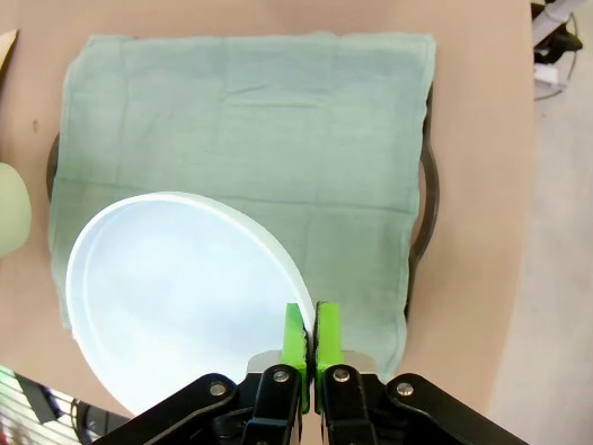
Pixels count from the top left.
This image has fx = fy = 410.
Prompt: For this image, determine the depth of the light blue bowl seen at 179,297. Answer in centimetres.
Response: 16.1

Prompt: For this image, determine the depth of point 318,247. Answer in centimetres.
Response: 39.6

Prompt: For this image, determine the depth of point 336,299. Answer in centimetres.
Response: 39.7

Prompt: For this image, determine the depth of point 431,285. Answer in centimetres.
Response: 39.0

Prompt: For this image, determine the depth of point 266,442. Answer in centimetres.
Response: 8.0

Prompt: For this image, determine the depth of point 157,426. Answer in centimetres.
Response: 8.5

